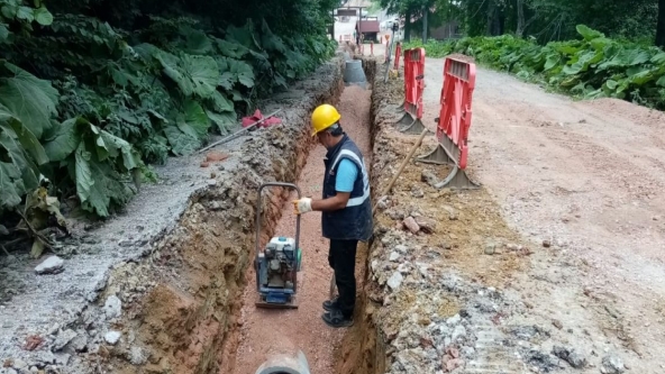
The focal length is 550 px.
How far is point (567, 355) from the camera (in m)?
3.080
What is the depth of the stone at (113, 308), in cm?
334.6
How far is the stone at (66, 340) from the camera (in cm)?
295.5
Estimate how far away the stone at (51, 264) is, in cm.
362.7
